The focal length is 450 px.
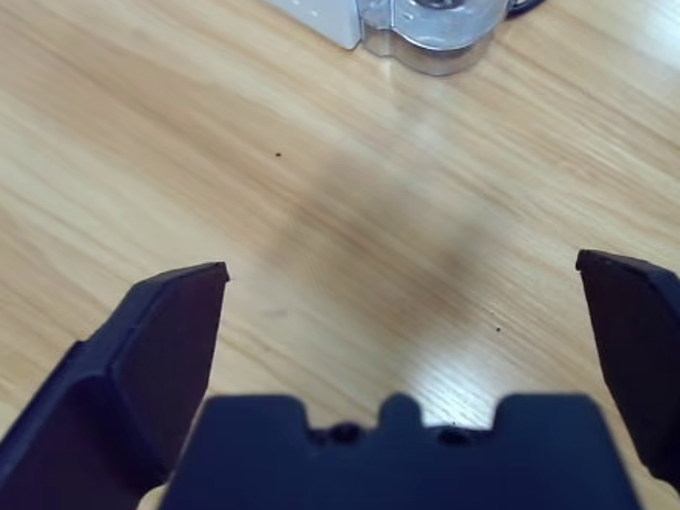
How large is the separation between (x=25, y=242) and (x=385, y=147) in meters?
0.214

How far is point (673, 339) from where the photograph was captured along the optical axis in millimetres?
73

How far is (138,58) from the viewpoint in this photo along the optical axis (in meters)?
0.296

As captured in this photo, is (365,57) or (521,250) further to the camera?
(365,57)

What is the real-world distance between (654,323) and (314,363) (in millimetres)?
196

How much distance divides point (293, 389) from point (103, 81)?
21.4 cm

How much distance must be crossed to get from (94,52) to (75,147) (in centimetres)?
6.0

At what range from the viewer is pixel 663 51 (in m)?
0.256

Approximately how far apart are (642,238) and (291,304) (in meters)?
0.203

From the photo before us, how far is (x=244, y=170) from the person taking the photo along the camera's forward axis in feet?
0.907

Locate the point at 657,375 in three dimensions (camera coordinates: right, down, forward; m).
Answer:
(0.058, 0.022, 0.076)

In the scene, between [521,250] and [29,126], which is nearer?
[521,250]

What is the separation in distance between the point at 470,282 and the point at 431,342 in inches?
1.60

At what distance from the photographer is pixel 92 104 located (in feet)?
0.967

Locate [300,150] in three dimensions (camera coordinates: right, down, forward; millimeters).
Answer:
(-22, -60, 274)

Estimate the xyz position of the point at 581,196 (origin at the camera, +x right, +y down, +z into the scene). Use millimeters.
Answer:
(138, -34, 249)

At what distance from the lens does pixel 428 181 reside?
0.860ft

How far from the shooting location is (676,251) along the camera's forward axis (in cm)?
23.7

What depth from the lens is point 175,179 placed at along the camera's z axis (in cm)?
28.1

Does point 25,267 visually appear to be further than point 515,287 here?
Yes

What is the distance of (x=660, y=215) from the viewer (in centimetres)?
24.2

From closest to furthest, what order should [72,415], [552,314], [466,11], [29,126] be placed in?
[72,415] < [466,11] < [552,314] < [29,126]

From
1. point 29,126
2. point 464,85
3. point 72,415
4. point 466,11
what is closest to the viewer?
point 72,415
